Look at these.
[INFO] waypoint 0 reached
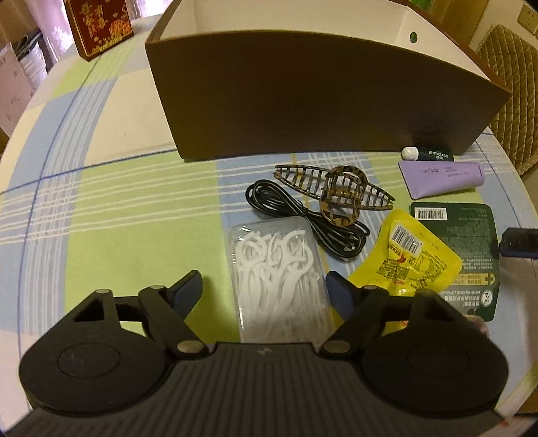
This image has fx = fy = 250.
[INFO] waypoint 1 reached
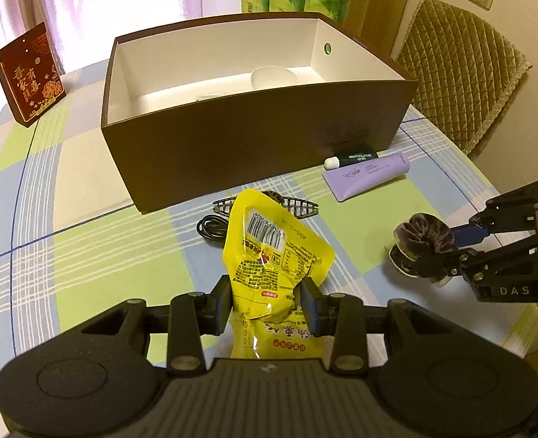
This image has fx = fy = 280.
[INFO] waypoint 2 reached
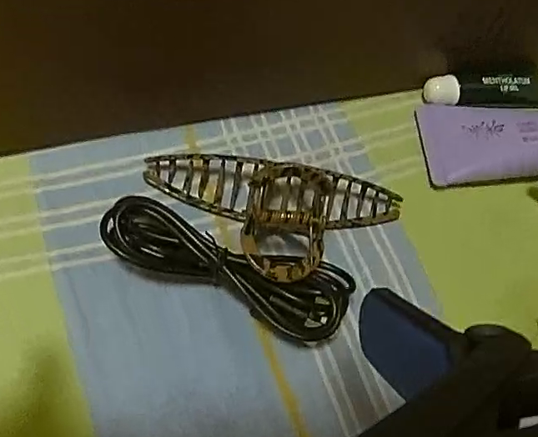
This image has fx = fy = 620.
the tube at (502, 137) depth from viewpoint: 0.285 m
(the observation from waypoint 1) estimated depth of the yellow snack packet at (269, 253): 0.157 m
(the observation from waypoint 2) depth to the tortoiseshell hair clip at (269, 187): 0.235 m
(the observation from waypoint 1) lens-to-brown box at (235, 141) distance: 0.251 m
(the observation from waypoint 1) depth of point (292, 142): 0.282 m
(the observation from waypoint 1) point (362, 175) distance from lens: 0.312 m
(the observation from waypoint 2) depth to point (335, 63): 0.258 m
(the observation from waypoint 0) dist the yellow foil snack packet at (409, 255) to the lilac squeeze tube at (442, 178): 0.102 m
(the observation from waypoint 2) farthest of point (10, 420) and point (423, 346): Point (10, 420)
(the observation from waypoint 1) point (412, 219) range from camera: 0.214 m
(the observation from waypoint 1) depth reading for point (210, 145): 0.244 m
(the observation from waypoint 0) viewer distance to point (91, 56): 0.305 m
